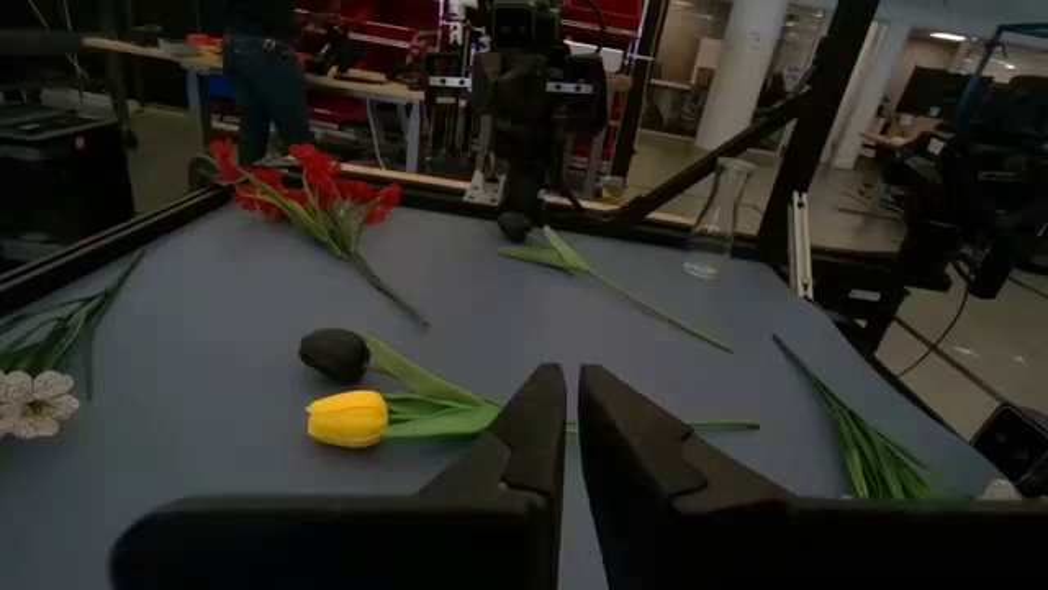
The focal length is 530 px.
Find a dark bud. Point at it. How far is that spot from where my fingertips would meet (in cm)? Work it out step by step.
Where the fingertips would meet: pixel (576, 392), depth ≈ 11.0 cm
Dark bud: pixel (336, 351), depth ≈ 36.1 cm
Ahead = object depth - fingertip depth = 36.1 - 11.0 = 25.1 cm
Right of the fingertips ≈ -14.0 cm
Down from the fingertips ≈ 1.6 cm
Distance = √(ahead² + right² + down²) = √(25.1² + (-14.0)² + 1.6²) = 28.8 cm
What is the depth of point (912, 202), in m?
0.79
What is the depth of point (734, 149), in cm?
69.0
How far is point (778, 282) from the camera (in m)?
0.69
